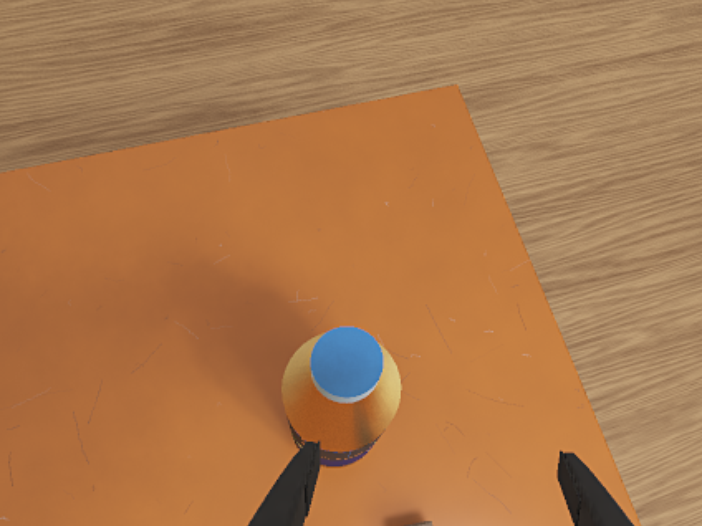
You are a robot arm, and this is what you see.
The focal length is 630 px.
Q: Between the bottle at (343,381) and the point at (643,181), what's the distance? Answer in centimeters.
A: 115.8 centimetres
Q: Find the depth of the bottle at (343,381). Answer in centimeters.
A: 25.6 centimetres
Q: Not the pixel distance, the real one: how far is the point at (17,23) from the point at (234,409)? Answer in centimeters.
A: 115.2 centimetres
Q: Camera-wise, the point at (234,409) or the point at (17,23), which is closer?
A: the point at (234,409)
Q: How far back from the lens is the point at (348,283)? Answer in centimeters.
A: 46.6 centimetres
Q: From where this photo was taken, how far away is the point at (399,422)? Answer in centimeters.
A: 42.9 centimetres
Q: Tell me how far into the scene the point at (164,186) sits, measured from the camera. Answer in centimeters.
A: 48.8 centimetres
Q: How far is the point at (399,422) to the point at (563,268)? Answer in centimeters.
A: 80.9 centimetres
